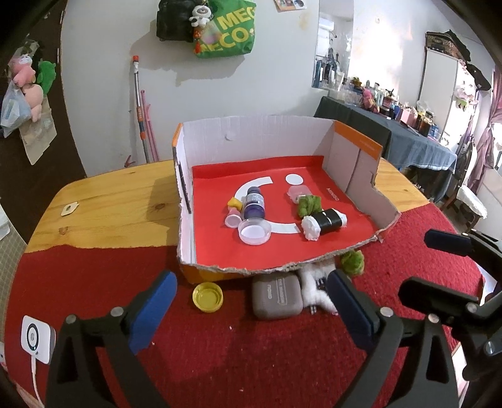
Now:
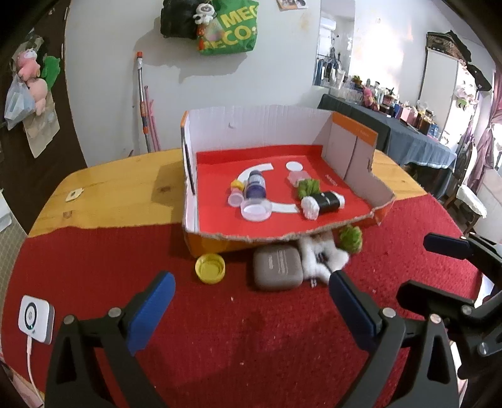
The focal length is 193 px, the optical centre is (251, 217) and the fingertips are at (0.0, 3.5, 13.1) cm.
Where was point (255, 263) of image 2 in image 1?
[254, 292]
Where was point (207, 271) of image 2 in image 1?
[205, 300]
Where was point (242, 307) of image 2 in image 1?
[240, 335]
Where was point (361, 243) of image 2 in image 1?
[363, 266]
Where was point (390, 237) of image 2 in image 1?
[393, 254]
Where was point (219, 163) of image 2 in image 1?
[216, 177]
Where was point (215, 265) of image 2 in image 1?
[213, 294]
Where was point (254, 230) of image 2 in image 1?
[252, 258]
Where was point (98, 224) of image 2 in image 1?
[93, 244]
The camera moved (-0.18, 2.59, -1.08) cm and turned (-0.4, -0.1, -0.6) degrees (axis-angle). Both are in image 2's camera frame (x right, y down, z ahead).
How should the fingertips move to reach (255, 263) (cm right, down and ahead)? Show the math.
Match in image 1: (254, 292)
Lens distortion: too large to triangulate
Estimated depth ≈ 18.7 cm
Right of the camera = (x − centre x) × depth ÷ focal length = (255 − 251) × 18.7 ÷ 193 = 0.4 cm
Down from the camera = (y − centre y) × depth ÷ focal length = (263 − 217) × 18.7 ÷ 193 = 4.5 cm
From the fingertips = (right, down, depth) − fingertips = (0.4, 4.5, 18.7) − (0.0, 3.5, 13.1) = (0.4, 1.0, 5.6) cm
Between the fingers? no
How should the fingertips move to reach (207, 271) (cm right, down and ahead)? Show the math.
Match in image 1: (205, 300)
Lens distortion: too large to triangulate
Estimated depth ≈ 18.8 cm
Right of the camera ≈ -4.5 cm
Down from the camera ≈ 5.5 cm
From the fingertips = (right, down, depth) − fingertips = (-4.5, 5.5, 18.8) − (0.0, 3.5, 13.1) = (-4.5, 2.0, 5.7) cm
Between the fingers? no
